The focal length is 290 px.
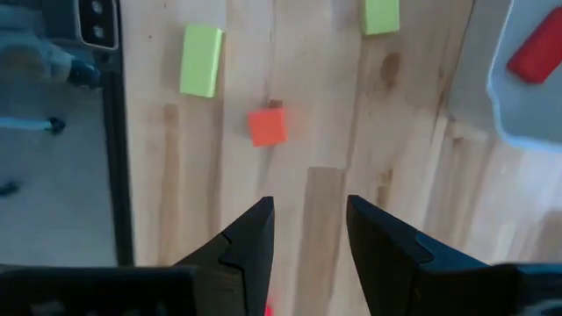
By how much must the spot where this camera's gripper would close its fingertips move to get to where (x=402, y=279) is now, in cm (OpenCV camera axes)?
(1.6, 0.9, -4.6)

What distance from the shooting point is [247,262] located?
6.3 centimetres

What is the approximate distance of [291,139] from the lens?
0.282 meters

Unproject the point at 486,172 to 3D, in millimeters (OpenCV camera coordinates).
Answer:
(209, 14, 293)

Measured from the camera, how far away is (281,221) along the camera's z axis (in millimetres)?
306

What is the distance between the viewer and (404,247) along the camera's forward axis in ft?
0.214

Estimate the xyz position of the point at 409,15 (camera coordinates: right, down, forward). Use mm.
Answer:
(111, -129, 253)

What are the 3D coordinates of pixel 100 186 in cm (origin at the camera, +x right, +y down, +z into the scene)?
(-19.5, 2.9, 29.6)

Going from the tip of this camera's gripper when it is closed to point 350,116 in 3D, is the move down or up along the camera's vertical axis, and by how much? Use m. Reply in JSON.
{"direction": "up", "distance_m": 0.060}

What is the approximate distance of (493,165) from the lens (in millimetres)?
291

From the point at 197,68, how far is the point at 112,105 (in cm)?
9.7

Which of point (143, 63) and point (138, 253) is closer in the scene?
point (143, 63)

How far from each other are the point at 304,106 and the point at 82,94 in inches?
8.39

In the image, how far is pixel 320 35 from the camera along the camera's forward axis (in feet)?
0.844

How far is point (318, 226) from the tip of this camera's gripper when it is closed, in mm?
207

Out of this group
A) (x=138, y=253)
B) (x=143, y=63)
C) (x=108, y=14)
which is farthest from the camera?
(x=138, y=253)

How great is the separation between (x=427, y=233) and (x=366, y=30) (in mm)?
221

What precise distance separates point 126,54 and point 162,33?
40 mm

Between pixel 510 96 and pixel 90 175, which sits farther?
pixel 90 175

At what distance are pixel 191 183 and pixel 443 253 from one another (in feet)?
0.875

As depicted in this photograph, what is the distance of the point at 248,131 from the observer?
0.280 meters

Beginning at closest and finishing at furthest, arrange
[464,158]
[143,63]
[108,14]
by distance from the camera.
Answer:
[108,14]
[143,63]
[464,158]

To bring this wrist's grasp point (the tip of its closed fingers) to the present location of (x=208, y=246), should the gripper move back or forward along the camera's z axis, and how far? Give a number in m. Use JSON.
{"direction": "back", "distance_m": 0.041}

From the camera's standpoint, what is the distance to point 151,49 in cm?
26.0

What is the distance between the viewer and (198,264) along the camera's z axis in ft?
0.194

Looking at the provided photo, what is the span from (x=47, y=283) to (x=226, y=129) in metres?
0.249

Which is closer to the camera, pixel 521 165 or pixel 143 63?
pixel 143 63
